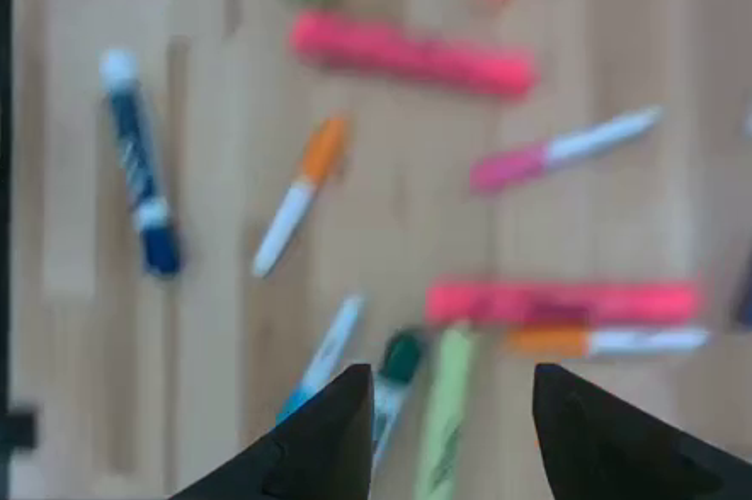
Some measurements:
Input: If this photo were rotated a quarter turn counterclockwise, would the yellow-green marker at column 439, row 463 end up below or above the pink marker at column 560, row 301?
Output: Below.
Input: Starting your eye at the yellow-green marker at column 439, row 463 in the image and moving it to the pink marker at column 560, row 301, does your gaze move left or right?
Output: Right.
